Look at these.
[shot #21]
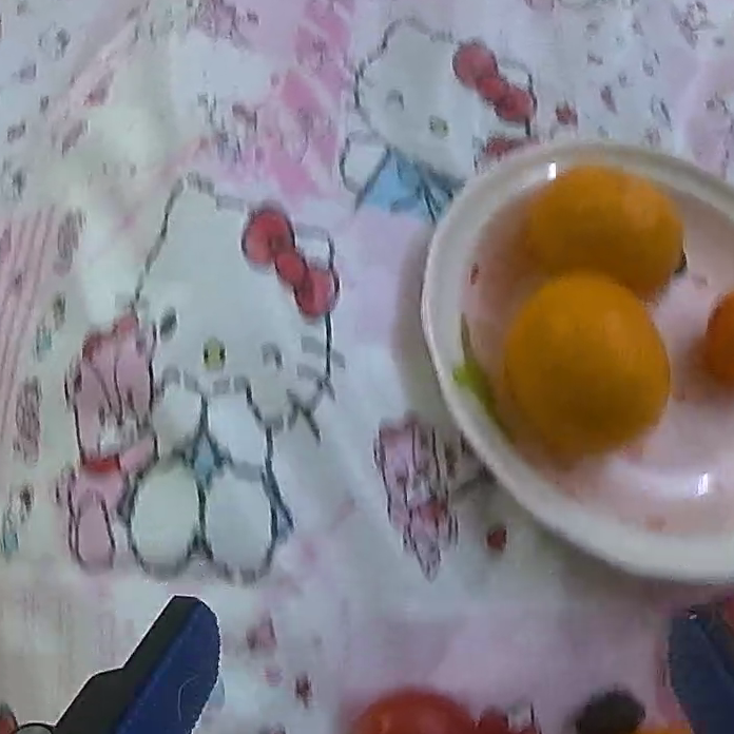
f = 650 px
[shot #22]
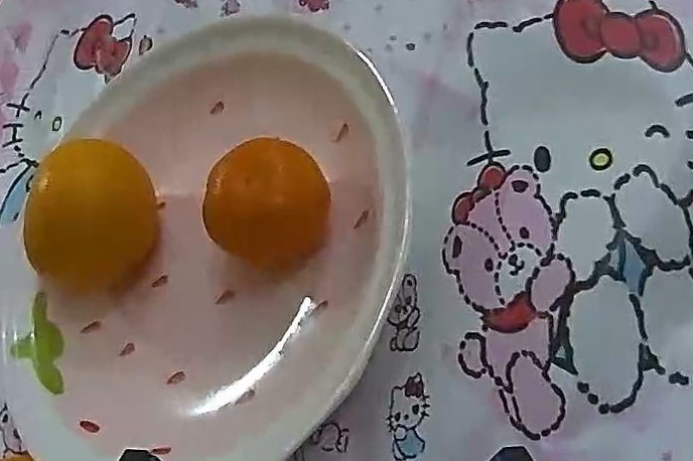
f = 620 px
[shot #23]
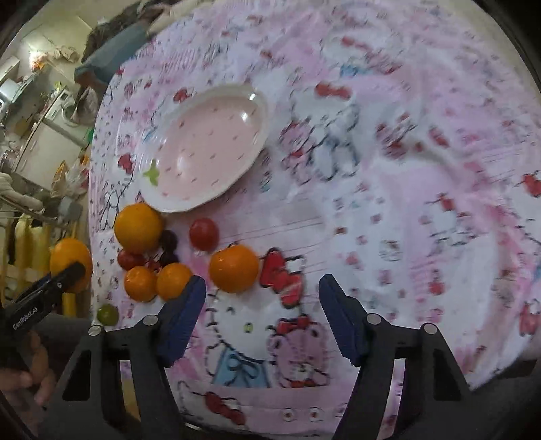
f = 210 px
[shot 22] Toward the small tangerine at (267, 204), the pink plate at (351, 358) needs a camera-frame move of 25 mm left, 47 mm up and 23 mm forward.
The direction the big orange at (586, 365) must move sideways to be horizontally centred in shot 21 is left.
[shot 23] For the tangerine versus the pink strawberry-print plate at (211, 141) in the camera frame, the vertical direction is down.
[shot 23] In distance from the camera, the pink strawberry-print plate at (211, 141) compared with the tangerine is farther.
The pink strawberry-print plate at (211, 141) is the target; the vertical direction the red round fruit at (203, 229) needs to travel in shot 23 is up.
